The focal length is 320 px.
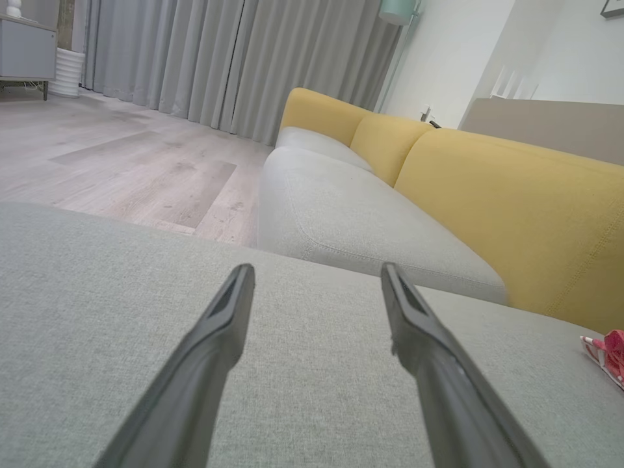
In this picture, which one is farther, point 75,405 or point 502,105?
point 502,105

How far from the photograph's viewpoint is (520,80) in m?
1.715

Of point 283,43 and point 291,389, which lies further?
point 283,43

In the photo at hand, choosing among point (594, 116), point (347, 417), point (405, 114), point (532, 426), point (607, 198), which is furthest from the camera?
point (405, 114)

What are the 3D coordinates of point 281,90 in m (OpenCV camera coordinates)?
(-0.328, -1.518, 3.415)

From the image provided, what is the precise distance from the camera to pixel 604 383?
0.360m

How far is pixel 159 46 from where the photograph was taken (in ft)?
10.323

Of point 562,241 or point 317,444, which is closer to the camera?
point 317,444

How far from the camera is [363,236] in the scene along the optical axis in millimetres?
666

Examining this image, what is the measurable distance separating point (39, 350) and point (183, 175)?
168.8cm

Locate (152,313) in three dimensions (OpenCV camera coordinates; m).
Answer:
(-0.125, 0.063, 0.246)

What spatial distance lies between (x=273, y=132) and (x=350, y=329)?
349.7 cm

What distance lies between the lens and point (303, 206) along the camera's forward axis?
2.504ft

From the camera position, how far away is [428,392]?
70 millimetres

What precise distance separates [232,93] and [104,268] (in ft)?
11.500

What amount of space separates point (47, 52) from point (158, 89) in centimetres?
120.7

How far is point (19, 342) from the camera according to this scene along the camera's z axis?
191 mm

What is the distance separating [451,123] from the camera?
6.247 feet

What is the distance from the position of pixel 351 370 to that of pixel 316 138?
217.0 cm

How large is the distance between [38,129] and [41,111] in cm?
46.8

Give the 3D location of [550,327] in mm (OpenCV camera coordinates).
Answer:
(385, 150, 492)

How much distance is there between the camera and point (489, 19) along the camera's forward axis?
179.8 cm

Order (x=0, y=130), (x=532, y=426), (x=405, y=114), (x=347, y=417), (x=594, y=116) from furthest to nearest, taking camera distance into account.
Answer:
1. (x=405, y=114)
2. (x=0, y=130)
3. (x=594, y=116)
4. (x=532, y=426)
5. (x=347, y=417)
